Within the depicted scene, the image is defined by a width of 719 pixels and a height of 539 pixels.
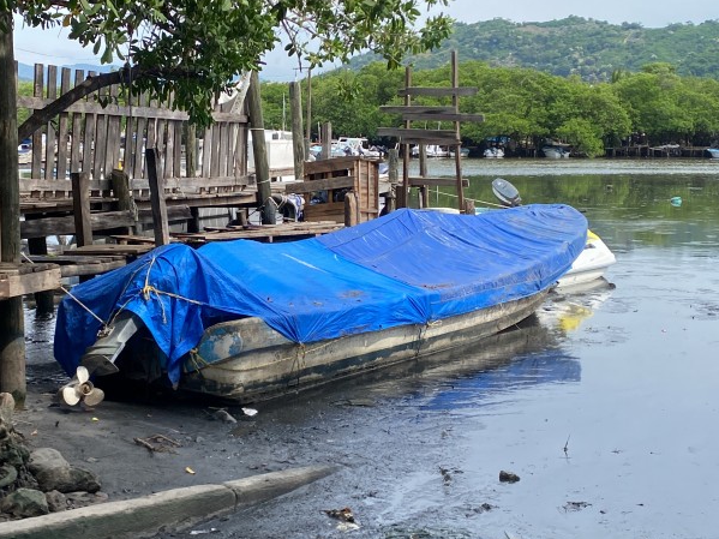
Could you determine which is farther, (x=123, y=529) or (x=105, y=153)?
(x=105, y=153)

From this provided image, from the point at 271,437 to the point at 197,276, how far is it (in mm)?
1941

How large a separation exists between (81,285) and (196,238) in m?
3.45

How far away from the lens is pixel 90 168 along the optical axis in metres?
14.4

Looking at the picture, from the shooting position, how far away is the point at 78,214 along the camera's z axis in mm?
13622

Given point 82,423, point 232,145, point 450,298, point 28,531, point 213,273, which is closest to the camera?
point 28,531

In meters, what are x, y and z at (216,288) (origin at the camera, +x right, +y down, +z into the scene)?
(-1.44, 0.19, 10.95)

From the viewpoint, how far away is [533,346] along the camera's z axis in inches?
645

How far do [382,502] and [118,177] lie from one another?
785 centimetres

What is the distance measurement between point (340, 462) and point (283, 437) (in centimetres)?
90

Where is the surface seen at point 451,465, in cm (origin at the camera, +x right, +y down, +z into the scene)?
(82, 173, 965)

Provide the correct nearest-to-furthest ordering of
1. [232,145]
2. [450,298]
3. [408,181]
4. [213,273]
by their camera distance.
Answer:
[213,273] < [450,298] < [232,145] < [408,181]

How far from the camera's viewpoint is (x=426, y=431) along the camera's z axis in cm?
1089

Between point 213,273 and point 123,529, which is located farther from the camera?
point 213,273

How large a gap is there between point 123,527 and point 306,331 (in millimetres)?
5116

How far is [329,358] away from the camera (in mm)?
12232

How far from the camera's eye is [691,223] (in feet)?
124

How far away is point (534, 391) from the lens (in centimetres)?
1321

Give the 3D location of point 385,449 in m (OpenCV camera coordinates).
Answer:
(0.24, 1.65, 10.00)

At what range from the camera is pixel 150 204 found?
1565 centimetres

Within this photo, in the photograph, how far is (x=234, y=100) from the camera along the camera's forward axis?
1813 centimetres

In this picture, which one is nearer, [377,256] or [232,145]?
[377,256]

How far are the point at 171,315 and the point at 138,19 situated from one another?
288 centimetres
